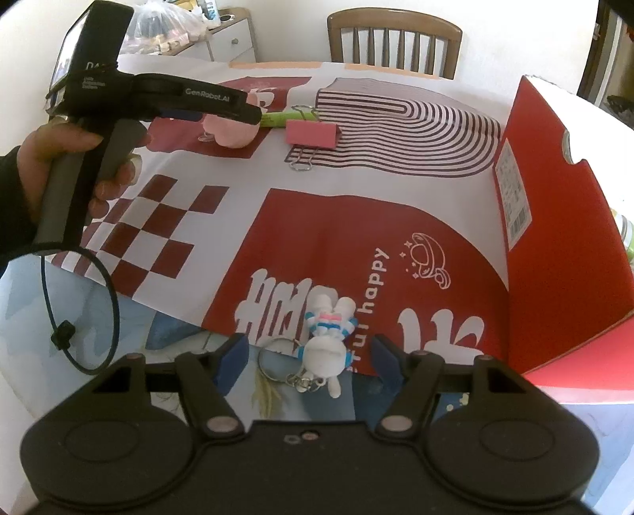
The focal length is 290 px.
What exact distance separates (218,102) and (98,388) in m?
0.194

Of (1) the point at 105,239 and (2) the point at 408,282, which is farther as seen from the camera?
(1) the point at 105,239

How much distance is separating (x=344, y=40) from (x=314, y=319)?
1041mm

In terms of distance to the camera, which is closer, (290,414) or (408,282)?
(290,414)

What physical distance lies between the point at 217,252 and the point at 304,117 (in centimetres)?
17.8

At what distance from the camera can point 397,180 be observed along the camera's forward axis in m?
0.236

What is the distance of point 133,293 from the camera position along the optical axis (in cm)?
20.2

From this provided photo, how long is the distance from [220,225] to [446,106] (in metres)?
0.283

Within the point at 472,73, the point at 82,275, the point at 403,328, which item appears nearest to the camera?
the point at 403,328

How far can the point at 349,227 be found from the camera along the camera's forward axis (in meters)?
0.213

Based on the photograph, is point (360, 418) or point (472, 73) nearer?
point (360, 418)

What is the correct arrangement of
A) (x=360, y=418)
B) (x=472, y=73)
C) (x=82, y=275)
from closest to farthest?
(x=360, y=418)
(x=82, y=275)
(x=472, y=73)

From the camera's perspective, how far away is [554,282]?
4.65 inches

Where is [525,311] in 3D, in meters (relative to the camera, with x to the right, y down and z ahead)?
(0.133, 0.025, 0.147)

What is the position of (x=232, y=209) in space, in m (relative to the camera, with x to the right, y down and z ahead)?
(-0.067, -0.051, 0.238)

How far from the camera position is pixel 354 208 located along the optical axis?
0.223 m

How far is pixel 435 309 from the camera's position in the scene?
0.175 m

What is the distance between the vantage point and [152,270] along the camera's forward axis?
212 mm

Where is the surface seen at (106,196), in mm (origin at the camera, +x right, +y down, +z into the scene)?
(-161, -58, 186)

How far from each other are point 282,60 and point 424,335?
120.3 cm

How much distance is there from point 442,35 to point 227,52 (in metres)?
0.731

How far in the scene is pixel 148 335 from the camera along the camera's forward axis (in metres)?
0.186

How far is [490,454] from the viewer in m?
0.041
